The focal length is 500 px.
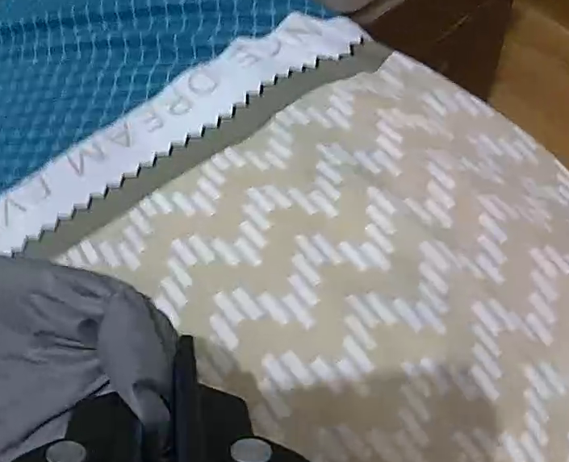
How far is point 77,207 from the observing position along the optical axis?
0.655ft

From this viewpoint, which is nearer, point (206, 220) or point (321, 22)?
point (206, 220)

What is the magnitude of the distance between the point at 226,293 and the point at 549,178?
166 millimetres

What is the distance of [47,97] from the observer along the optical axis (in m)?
0.247

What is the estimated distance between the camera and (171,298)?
179 mm

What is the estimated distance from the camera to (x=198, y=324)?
17.4 cm

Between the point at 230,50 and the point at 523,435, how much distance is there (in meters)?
0.223

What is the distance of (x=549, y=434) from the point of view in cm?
15.6

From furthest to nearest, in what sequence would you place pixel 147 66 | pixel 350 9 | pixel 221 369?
1. pixel 350 9
2. pixel 147 66
3. pixel 221 369

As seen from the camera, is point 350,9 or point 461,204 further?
point 350,9

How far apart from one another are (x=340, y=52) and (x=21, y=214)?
0.181 metres

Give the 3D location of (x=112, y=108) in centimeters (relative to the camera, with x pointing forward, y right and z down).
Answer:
(23.7, -8.6, -6.4)

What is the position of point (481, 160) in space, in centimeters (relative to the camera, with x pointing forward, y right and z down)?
(22.3, 9.6, -3.3)

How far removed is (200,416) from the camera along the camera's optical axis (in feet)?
0.293

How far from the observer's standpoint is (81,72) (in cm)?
25.2

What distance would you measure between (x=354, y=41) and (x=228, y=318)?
169mm

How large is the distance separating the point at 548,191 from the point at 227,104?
6.33 inches

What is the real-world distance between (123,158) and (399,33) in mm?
433

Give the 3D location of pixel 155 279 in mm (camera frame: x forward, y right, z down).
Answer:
(183, -49, 19)

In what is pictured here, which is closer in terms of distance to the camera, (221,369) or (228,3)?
(221,369)

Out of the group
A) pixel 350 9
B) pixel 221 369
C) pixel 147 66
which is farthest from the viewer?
pixel 350 9

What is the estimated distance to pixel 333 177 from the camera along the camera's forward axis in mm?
207

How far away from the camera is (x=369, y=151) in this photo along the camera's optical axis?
219mm
